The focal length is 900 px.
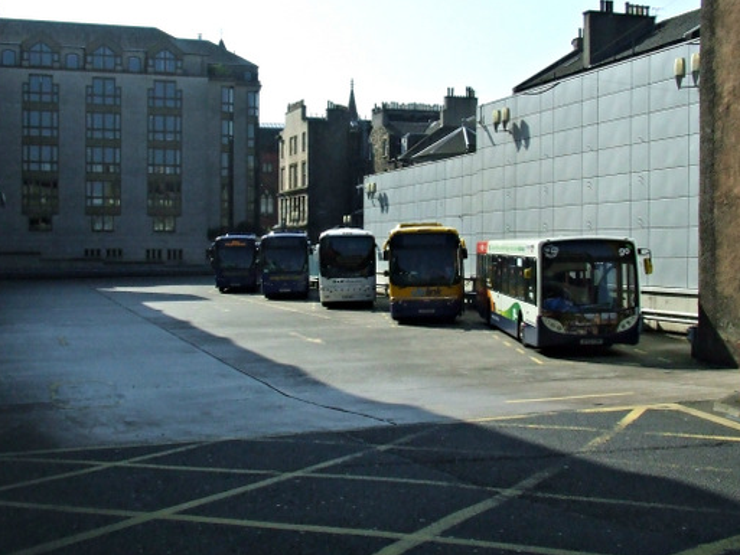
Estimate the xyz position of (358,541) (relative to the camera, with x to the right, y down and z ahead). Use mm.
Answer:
(-83, 1895, 6430)

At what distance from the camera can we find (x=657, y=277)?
23.9 m

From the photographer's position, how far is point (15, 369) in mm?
17230

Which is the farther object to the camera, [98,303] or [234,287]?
[234,287]

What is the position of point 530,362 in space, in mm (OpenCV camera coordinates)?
(3252, 1730, 18294)

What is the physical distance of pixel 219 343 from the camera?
21579 mm

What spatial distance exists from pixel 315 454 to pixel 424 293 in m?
17.7

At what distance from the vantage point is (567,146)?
28.5 meters

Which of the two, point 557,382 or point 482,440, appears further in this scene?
point 557,382

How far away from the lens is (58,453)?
9.86 meters

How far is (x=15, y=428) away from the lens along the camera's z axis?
11.4 metres

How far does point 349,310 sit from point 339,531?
26.8 meters

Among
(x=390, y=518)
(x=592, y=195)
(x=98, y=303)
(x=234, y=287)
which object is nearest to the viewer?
(x=390, y=518)

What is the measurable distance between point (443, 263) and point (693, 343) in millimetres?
10127

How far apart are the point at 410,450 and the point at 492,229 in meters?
25.2

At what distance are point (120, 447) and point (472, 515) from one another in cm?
474

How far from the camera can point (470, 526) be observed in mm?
6776

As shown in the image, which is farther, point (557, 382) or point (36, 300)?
point (36, 300)

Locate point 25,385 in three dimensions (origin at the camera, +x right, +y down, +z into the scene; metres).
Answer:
(-5.89, 1.85, 15.20)

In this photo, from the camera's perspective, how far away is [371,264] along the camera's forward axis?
34261mm

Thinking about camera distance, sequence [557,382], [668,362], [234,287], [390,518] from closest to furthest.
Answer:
[390,518] < [557,382] < [668,362] < [234,287]

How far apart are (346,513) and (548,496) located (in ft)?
5.81

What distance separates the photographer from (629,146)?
25282 mm
